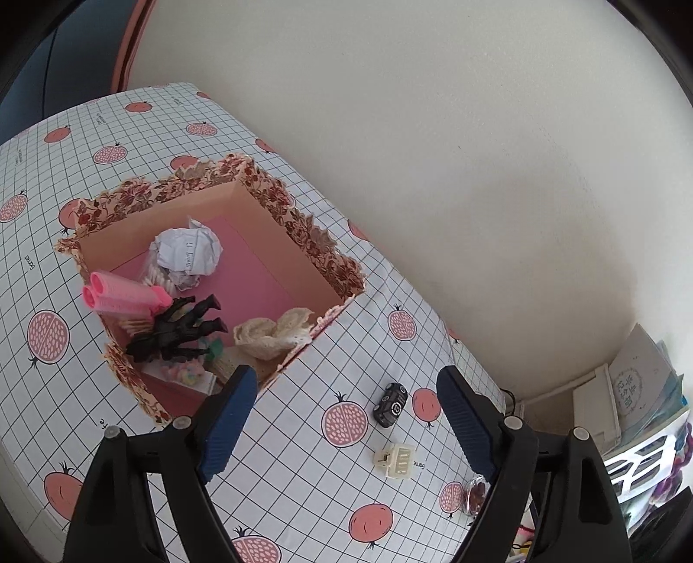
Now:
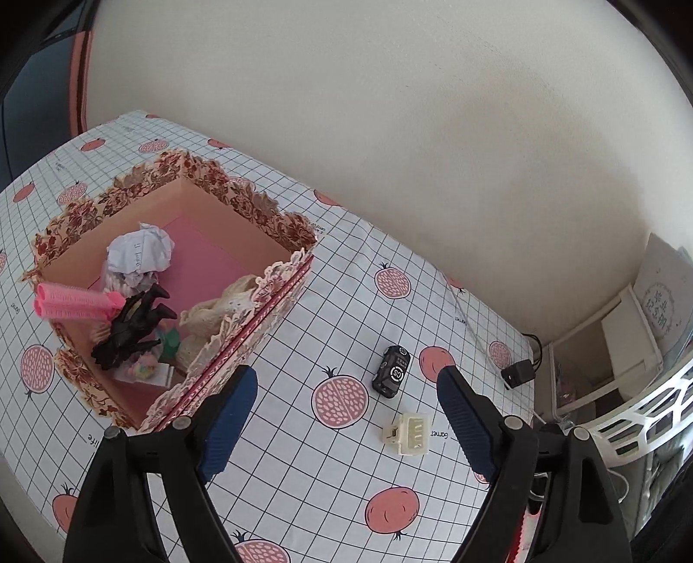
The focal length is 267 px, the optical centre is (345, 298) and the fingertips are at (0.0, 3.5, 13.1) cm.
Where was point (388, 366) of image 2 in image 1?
[390, 401]
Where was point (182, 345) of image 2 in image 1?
[225, 356]
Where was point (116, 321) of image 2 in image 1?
[159, 319]
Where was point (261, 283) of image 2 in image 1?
[320, 322]
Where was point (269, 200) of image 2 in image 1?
[328, 237]
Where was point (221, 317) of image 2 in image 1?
[284, 348]
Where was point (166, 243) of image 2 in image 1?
[216, 248]
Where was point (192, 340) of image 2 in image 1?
[235, 353]
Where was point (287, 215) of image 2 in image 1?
[341, 257]
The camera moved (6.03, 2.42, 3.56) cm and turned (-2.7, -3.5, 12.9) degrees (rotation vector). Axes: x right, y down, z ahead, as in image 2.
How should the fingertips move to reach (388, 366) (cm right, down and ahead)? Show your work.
Match in image 1: (390, 401)
Lens distortion: too large to triangulate
Depth ≈ 31.2 cm
Right of the camera ≈ 5.3 cm
Down from the camera ≈ 8.3 cm
From the fingertips = (right, down, depth) - fingertips = (5.3, 8.3, 31.2) - (0.0, 3.5, 13.1) = (5.3, 4.8, 18.1) cm
Is that point where the fingertips would close? no
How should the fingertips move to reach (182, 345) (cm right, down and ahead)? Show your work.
Match in image 1: (225, 356)
Lens distortion: too large to triangulate
Depth ≈ 20.4 cm
Right of the camera ≈ -14.5 cm
Down from the camera ≈ 4.2 cm
From the fingertips = (right, down, depth) - fingertips = (-14.5, 4.2, 20.4) - (0.0, 3.5, 13.1) = (-14.5, 0.7, 7.3) cm
Is that point where the fingertips would close? no
